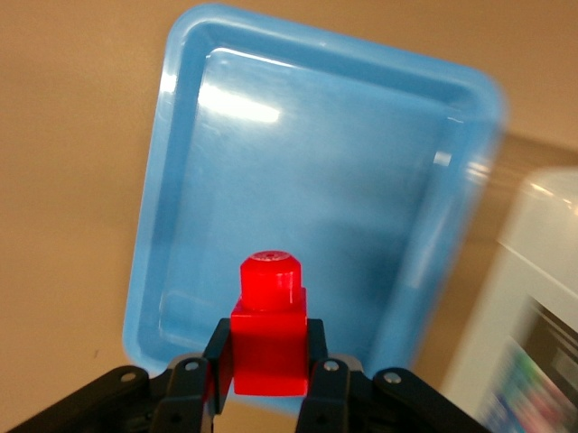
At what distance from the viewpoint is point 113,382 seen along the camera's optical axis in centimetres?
10.6

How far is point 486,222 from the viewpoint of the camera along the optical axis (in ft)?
1.008

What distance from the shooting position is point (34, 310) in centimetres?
36.3

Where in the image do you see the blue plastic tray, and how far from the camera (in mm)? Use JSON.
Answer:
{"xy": [181, 117], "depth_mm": 295}

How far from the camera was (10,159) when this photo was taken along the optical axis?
0.327 m

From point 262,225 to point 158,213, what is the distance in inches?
3.63

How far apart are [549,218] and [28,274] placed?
1.547ft

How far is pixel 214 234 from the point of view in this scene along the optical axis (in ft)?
1.079

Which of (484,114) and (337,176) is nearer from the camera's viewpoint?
(484,114)

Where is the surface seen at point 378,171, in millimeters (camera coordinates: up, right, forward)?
(42, 76, 306)

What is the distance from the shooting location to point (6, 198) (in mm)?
337

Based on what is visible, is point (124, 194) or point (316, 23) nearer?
point (316, 23)

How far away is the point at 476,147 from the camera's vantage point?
272mm

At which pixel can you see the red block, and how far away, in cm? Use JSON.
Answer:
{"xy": [269, 339], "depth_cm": 13.8}

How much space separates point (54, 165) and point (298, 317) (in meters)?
0.307

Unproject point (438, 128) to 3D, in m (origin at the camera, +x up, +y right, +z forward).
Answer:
(0.078, 0.124, 0.294)

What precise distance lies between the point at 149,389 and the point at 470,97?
11.07 inches

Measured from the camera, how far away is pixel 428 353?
34.1 centimetres

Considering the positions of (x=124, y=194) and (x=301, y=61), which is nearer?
(x=301, y=61)
